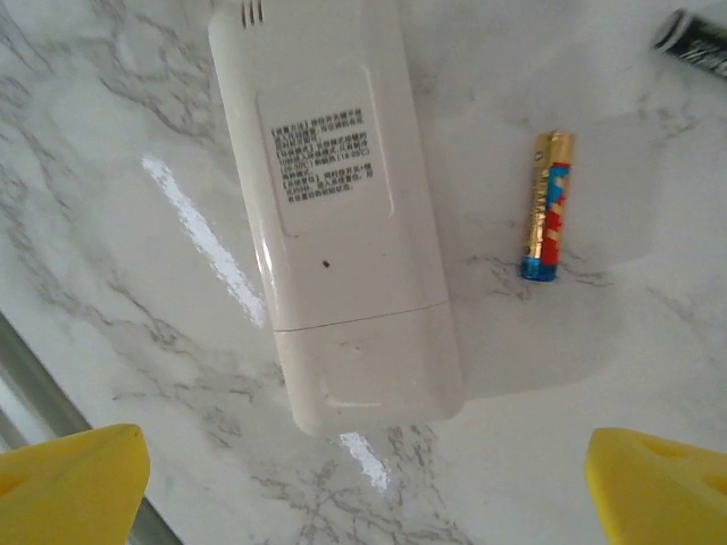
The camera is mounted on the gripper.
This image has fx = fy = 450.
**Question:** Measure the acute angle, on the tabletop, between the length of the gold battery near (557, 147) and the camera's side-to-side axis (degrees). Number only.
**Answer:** 79

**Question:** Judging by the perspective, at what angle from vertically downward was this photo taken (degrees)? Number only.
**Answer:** 9

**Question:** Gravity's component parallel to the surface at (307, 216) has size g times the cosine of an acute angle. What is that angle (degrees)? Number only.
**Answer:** 89

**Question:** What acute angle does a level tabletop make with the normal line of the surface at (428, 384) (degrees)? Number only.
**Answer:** 71

